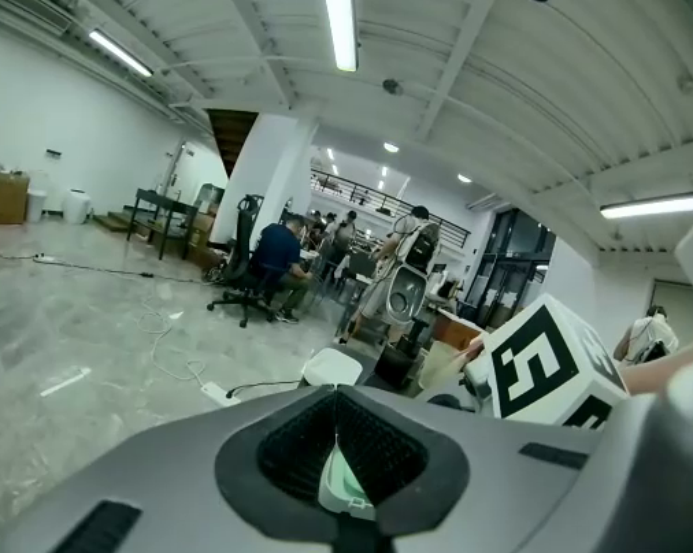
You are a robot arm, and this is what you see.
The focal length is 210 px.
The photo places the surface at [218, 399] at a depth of 0.88 metres.
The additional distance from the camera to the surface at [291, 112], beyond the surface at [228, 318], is 0.75 metres.
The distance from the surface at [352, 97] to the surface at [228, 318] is 2.99 metres.
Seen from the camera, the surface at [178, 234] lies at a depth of 2.57 metres.
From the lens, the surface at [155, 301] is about 1.38 metres away.
